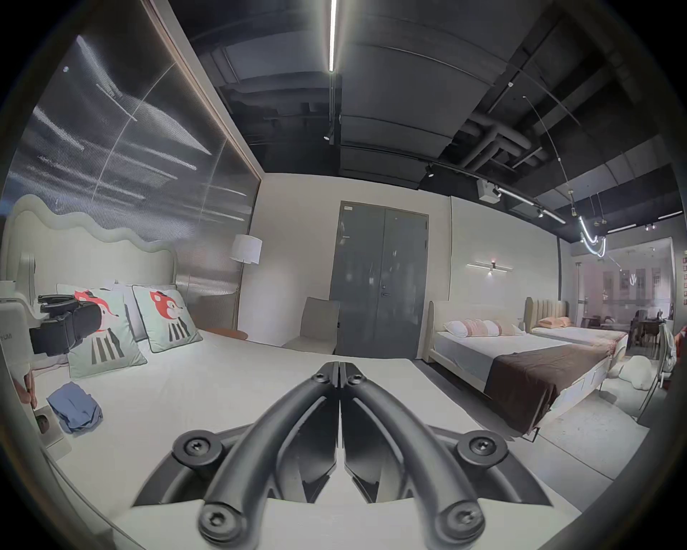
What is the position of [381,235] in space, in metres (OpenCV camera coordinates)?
(0.575, -0.616, 3.032)

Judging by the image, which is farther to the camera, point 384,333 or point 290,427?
point 384,333

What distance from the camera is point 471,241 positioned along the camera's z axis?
3.070 metres

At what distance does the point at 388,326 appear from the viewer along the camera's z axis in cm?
294.8

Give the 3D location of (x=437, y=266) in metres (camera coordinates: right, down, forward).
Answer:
(1.504, -0.153, 3.039)

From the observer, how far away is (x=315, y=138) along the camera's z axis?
3.096m

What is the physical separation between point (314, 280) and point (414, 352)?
6.293 feet

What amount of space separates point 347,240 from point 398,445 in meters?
3.005

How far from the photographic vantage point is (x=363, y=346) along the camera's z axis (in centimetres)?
290.3

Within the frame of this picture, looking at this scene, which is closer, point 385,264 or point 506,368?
point 506,368

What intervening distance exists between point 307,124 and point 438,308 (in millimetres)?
3774

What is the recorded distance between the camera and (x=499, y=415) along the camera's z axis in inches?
43.21

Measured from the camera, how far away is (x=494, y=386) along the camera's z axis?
1265 mm

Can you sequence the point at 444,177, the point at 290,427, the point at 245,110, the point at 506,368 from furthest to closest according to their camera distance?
the point at 444,177
the point at 245,110
the point at 506,368
the point at 290,427

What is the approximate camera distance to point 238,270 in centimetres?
273.1

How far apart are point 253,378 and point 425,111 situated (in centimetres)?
255.8

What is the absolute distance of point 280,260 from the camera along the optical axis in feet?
9.508

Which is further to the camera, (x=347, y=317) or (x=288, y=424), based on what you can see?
(x=347, y=317)

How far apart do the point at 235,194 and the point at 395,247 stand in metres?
2.437

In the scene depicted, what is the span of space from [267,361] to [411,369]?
870mm

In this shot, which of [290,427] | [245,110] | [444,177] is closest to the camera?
[290,427]

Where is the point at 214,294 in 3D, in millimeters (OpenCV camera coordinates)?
(-1577, 229, 2169)

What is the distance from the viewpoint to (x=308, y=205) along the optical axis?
3.003m
